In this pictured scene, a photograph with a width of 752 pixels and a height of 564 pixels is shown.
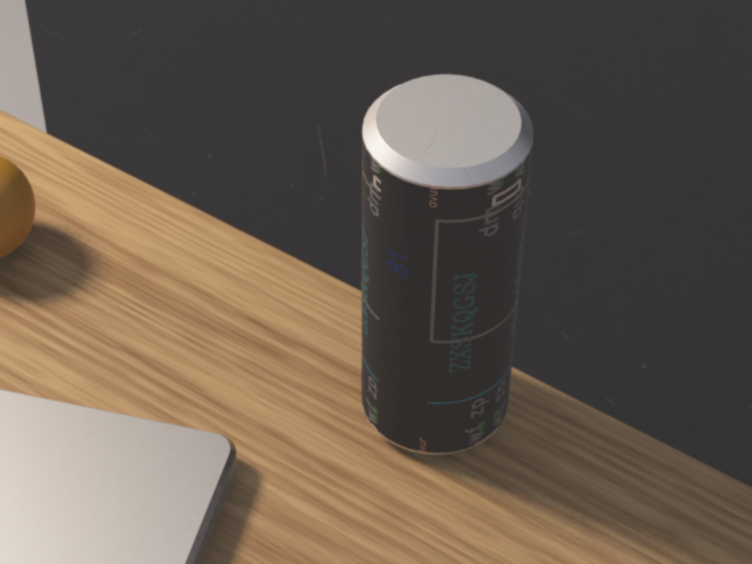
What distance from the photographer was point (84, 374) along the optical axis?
0.638 meters

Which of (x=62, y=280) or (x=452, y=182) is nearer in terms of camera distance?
(x=452, y=182)

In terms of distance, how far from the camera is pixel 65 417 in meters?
0.608

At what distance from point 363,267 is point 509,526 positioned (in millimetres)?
103

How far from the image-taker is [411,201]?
526mm

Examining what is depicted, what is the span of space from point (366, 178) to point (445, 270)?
0.038 m

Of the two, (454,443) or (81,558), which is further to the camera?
(454,443)

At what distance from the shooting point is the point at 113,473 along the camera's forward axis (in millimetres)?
590

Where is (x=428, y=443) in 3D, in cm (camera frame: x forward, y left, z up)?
(60.3, -1.8, -5.6)

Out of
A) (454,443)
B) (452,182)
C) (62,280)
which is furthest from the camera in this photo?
(62,280)

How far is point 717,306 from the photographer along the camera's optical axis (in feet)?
3.426

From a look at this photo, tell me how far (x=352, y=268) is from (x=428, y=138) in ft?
2.336

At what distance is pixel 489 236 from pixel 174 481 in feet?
0.464

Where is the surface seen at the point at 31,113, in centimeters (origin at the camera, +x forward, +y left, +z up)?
(200.0, 39.8, 19.5)

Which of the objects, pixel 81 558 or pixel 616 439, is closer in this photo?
pixel 81 558

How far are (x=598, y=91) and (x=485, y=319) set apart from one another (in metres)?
0.459

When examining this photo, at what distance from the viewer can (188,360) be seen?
643 mm

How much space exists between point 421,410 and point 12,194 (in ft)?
0.602

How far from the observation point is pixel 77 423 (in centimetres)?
60.6

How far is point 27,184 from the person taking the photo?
2.188ft

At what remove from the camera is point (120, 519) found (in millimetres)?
576

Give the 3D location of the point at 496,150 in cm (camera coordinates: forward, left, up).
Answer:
(52.4, -3.6, 4.0)

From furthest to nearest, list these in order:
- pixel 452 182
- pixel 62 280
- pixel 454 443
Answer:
pixel 62 280
pixel 454 443
pixel 452 182
